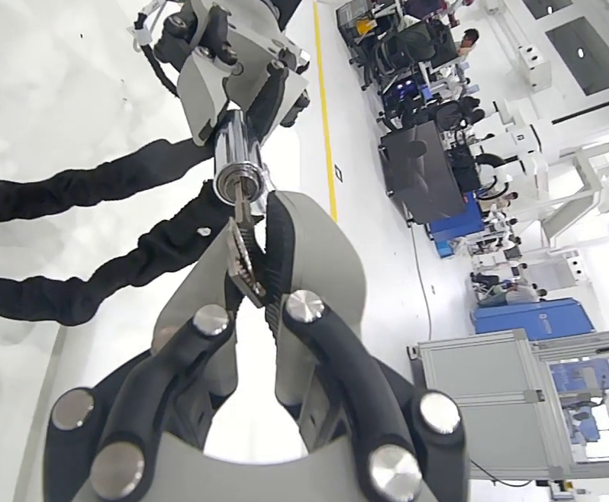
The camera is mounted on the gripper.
Looking at this photo, what's the depth of the keyhole at (238, 185) in centimeters? Number only.

12.8

Give the depth of the surface at (90, 265) relative to the camera. (Unit: centimeters) Number only.

29.3

Distance from the key at (247, 259) to the keyhole at (238, 185) in centimeters? Number only.

3.5

